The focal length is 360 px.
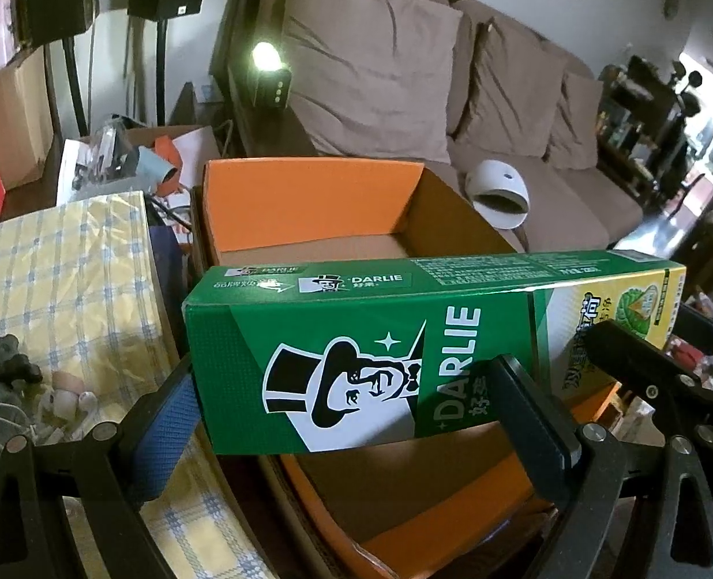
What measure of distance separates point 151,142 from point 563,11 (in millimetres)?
1917

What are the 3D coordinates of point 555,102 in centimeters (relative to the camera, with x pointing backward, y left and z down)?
(-116.2, -84.3, -75.8)

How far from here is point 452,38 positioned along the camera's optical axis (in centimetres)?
84.6

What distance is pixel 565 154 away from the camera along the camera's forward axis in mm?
1320

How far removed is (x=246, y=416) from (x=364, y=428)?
0.037 metres

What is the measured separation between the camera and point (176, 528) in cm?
15.8

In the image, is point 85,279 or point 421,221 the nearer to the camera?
point 85,279

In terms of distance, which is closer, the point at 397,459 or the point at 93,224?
the point at 397,459

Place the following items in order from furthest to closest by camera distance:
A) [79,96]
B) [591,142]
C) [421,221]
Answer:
[591,142]
[79,96]
[421,221]

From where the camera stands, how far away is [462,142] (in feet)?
3.593

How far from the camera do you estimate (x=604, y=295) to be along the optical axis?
0.118 metres

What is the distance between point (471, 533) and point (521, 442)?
8.4 centimetres

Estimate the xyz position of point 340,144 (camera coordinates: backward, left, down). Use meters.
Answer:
(-0.783, 0.036, -0.338)

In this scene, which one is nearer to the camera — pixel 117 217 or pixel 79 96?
pixel 117 217

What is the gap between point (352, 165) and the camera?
0.316 metres

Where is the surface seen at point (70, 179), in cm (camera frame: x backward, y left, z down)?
(-46.9, 52.2, -18.8)

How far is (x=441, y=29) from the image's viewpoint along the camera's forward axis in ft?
2.647

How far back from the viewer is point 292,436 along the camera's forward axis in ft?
0.344

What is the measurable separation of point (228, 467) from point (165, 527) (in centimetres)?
6.3

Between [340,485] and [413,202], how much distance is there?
0.302 metres

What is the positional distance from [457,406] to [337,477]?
14.0cm

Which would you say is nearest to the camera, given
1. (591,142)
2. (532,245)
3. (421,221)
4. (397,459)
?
(397,459)

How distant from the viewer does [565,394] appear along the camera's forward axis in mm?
129
